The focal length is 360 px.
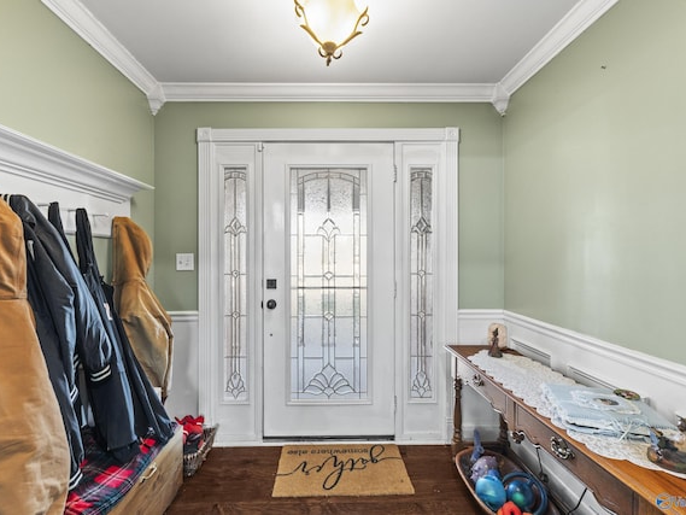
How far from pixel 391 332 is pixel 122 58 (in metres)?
2.33

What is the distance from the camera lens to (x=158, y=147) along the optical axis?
2.42m

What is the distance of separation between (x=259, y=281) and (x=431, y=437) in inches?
62.5

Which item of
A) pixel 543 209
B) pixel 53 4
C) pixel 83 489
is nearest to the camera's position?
pixel 83 489

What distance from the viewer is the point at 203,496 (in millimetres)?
1915

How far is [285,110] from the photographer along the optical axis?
2.44m

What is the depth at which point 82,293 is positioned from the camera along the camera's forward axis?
1.29 metres

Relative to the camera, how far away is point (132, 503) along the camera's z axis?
4.72 feet

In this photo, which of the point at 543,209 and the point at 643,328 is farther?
the point at 543,209

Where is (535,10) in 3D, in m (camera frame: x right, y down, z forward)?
(0.91, -1.17, 1.74)

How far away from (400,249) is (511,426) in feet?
4.03

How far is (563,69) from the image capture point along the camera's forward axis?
6.25ft

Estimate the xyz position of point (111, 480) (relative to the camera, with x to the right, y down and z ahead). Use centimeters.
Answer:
(-90, 86, 136)

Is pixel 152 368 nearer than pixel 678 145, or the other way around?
pixel 678 145

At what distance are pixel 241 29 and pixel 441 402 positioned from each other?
2.56m

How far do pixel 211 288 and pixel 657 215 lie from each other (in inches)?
92.3

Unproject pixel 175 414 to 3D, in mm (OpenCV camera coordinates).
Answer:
(-1168, 1089, 2454)

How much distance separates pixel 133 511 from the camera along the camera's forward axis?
57.1 inches

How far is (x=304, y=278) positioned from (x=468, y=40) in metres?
1.69

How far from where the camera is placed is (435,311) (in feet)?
8.23

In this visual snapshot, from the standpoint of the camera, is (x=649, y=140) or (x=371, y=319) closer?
(x=649, y=140)

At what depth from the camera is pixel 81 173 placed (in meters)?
1.62

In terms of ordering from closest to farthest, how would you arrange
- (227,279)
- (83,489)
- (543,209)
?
(83,489) < (543,209) < (227,279)
